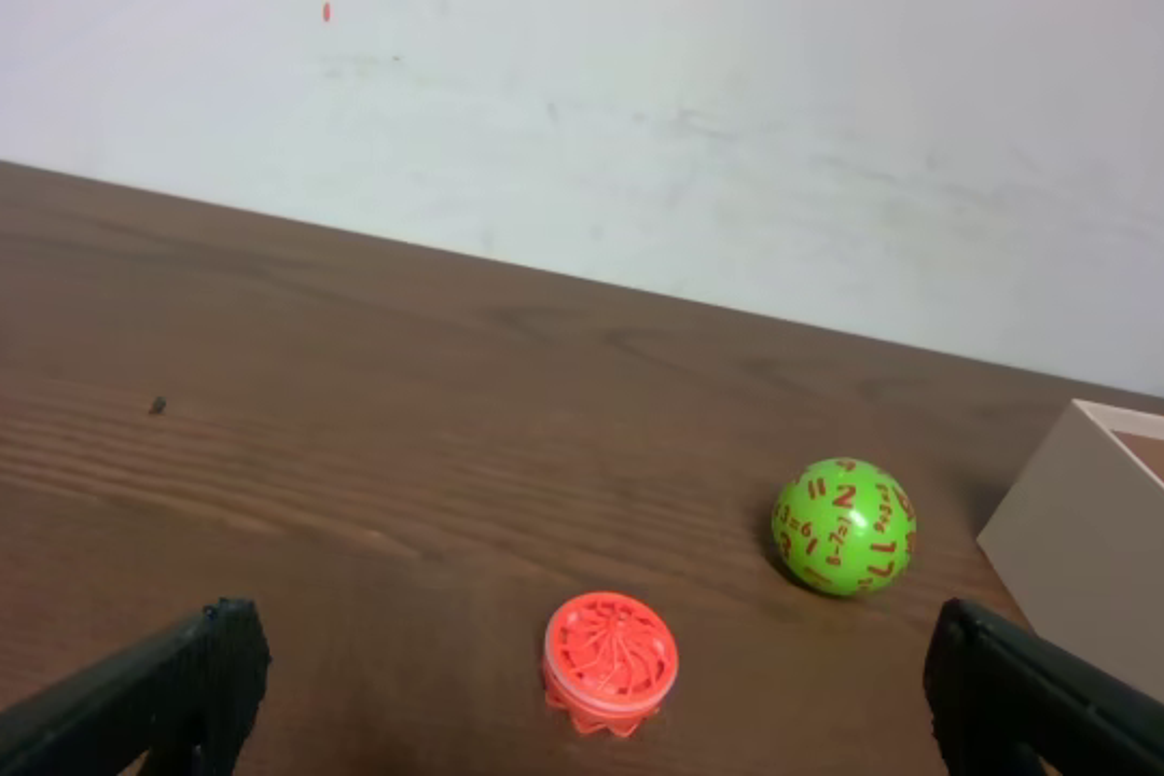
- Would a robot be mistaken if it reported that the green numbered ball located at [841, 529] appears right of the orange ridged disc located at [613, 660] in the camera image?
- no
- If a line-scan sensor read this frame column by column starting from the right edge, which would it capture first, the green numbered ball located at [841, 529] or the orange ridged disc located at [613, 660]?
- the green numbered ball
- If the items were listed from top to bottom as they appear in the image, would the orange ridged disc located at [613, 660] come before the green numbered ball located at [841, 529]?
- no
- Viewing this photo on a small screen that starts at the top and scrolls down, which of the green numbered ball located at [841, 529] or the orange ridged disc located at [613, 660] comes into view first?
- the green numbered ball
